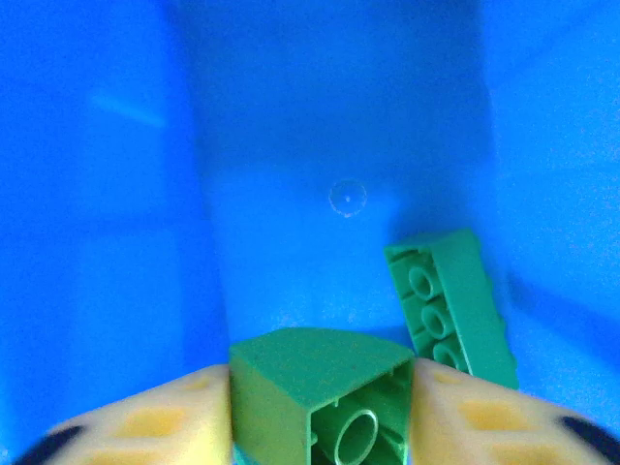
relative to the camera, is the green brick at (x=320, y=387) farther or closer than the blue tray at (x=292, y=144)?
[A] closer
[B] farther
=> [A] closer
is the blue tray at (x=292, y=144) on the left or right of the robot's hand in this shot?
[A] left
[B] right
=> [A] left
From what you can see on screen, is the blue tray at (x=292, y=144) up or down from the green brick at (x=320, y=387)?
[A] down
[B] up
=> [B] up
